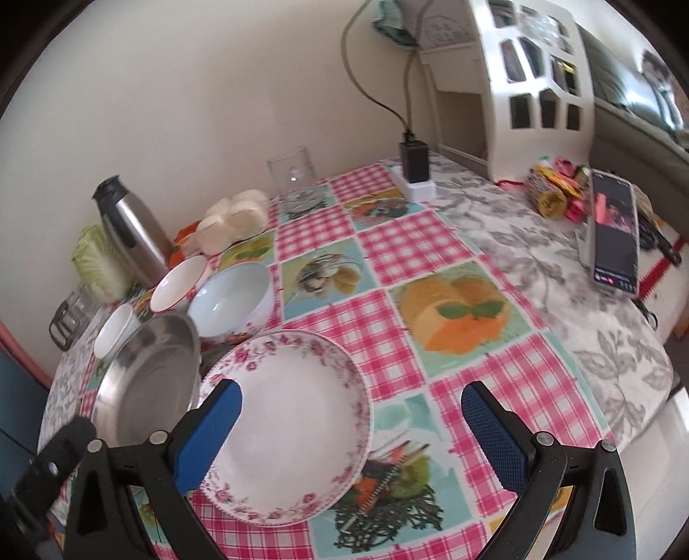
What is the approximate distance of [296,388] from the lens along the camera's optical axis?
9.13 inches

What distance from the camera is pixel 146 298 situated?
0.46 metres

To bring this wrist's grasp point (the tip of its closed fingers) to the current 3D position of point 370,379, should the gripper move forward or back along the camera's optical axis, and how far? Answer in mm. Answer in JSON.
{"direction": "forward", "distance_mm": 97}

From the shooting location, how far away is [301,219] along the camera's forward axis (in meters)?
0.46

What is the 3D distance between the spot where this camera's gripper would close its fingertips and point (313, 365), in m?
0.12

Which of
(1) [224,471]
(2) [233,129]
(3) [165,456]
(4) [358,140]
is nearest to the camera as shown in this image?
(3) [165,456]

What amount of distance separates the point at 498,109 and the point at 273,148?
50.1 cm

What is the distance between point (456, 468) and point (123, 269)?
0.77 meters

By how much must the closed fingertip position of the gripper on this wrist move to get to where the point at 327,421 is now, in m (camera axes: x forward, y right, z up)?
(0.073, -0.019, -0.061)

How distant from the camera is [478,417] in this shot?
0.09m

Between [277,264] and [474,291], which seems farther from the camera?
[277,264]

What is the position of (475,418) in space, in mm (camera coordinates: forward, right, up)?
(89, 50, -45)

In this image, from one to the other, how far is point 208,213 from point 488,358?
53.0 centimetres

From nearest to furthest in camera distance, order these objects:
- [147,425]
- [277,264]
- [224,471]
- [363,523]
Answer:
[363,523] < [224,471] < [147,425] < [277,264]

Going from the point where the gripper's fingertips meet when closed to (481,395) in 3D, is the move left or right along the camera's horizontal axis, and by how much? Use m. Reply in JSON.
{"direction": "right", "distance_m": 0.049}

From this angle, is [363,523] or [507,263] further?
[507,263]

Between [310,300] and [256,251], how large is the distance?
0.18m

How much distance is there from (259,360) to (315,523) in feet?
0.55

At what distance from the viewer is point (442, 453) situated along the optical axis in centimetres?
16.6

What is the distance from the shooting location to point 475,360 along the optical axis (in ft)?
0.69

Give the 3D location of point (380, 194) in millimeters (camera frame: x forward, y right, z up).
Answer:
(456, 58, 200)

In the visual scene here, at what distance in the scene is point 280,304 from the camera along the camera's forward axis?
1.065 ft

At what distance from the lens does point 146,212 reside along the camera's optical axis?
1.429 feet

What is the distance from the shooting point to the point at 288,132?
1.724 ft

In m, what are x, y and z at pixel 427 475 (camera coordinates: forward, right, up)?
(0.157, 0.057, -0.125)

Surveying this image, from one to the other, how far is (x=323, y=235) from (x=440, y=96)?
1.678 ft
